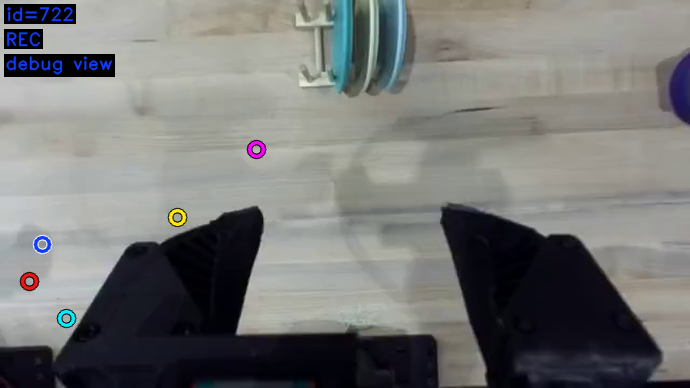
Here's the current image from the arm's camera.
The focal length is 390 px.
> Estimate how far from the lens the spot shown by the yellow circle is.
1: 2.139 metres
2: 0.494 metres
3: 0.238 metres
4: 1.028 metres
2
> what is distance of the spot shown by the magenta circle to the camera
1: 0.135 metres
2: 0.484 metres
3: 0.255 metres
2
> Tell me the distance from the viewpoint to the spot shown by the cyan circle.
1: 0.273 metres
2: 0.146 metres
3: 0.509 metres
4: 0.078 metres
3
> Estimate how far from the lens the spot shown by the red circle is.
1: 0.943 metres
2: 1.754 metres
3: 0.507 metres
3
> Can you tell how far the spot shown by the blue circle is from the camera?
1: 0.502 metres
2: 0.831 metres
1
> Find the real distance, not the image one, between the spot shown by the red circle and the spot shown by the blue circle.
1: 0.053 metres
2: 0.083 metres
1
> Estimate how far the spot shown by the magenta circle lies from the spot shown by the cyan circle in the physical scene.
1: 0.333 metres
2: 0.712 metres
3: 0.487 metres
1
